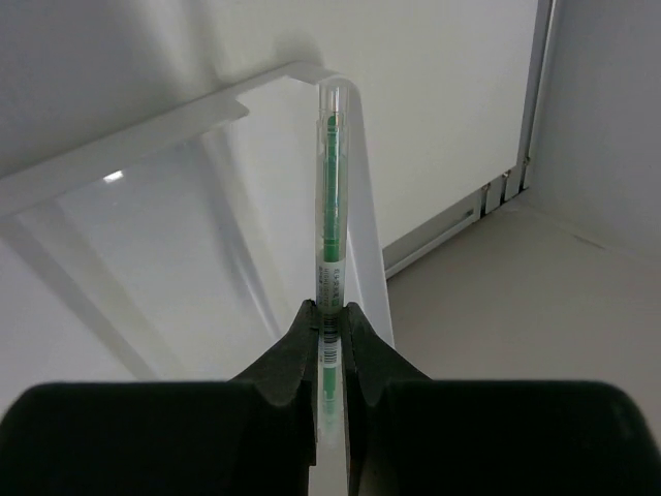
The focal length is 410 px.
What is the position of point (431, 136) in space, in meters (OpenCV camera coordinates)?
(0.067, -0.083, 0.291)

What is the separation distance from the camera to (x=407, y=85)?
0.255 m

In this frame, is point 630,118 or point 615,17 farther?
point 630,118

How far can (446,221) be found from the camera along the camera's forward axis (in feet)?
1.274

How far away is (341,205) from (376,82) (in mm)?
146

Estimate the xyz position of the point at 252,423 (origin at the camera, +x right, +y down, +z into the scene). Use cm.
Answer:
(-0.9, 1.8, 4.2)

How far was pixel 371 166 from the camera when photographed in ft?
0.897

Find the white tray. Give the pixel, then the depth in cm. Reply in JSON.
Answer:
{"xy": [135, 140], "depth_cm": 16.9}

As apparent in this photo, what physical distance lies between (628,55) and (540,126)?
96 mm

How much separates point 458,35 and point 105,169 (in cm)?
22.4

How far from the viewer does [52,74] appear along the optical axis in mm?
155

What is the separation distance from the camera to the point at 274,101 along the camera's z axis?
0.675ft

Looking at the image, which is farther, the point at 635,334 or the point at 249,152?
the point at 635,334

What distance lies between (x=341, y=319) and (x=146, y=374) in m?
0.177

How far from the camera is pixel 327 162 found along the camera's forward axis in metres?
0.120

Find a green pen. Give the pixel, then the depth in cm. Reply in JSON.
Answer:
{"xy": [328, 176], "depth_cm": 12.1}

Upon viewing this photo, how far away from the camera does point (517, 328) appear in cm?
37.0

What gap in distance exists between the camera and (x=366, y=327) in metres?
0.118

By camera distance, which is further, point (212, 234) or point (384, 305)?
point (384, 305)
